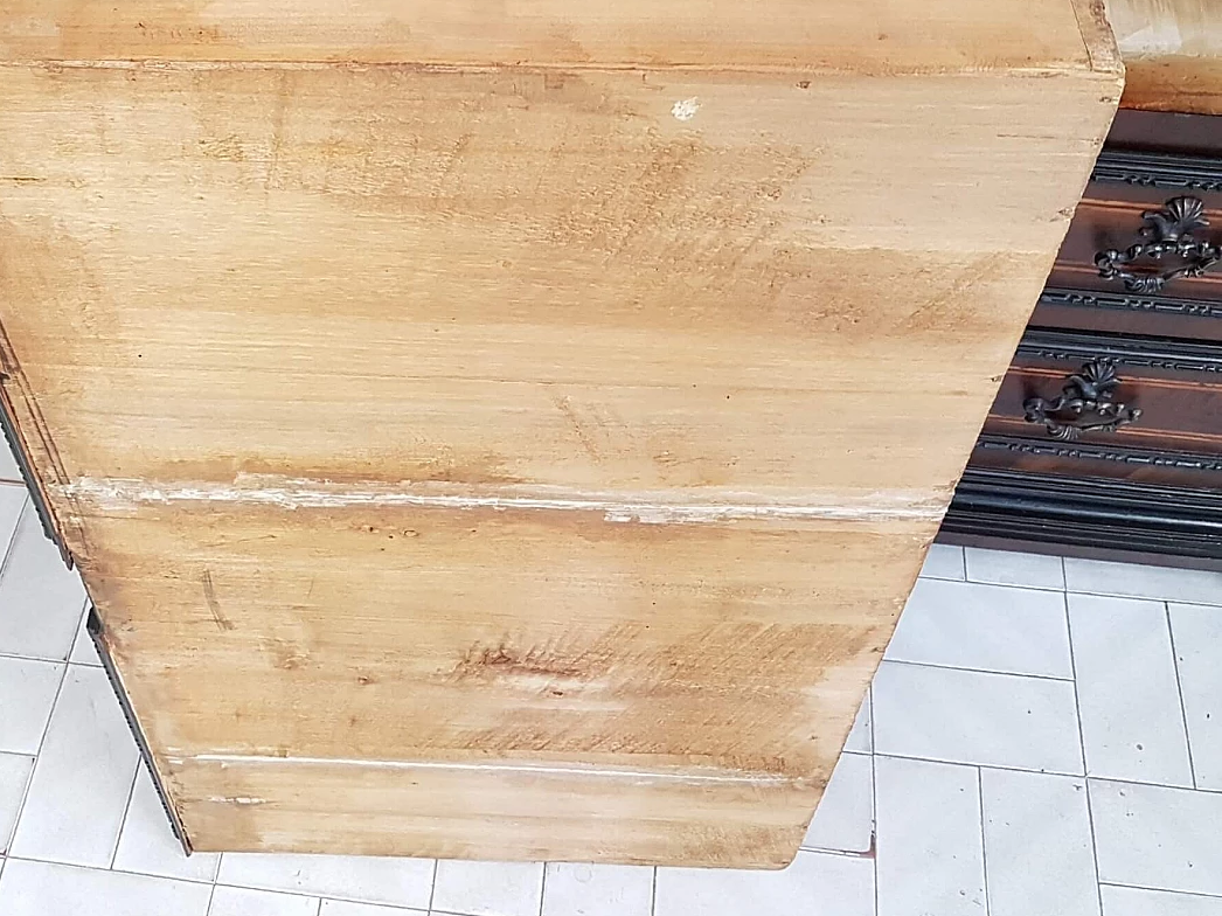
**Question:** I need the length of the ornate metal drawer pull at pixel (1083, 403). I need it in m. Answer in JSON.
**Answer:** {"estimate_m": 0.10}

